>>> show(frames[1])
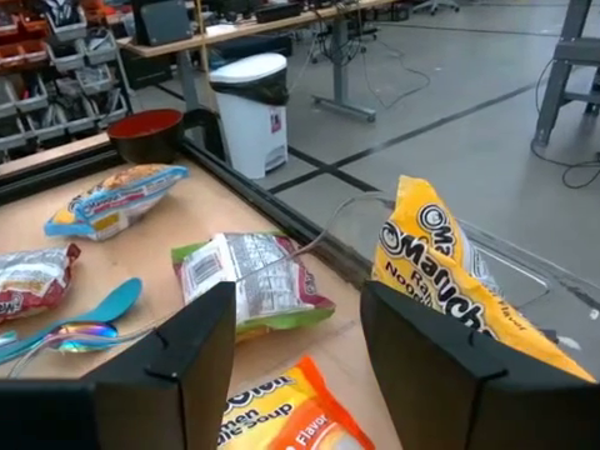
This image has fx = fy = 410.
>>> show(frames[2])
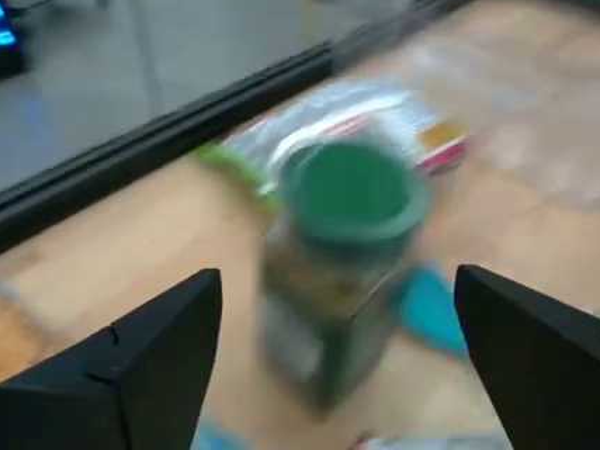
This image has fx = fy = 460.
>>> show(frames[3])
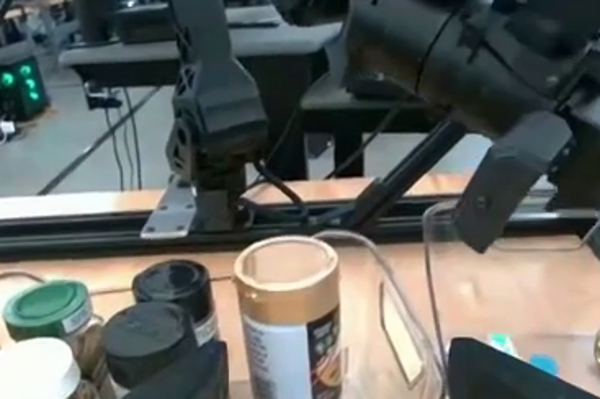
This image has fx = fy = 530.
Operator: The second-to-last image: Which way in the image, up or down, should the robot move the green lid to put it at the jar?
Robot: down
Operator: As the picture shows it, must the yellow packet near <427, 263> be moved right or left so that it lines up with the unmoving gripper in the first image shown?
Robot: left
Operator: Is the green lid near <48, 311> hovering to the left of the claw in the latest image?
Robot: Yes.
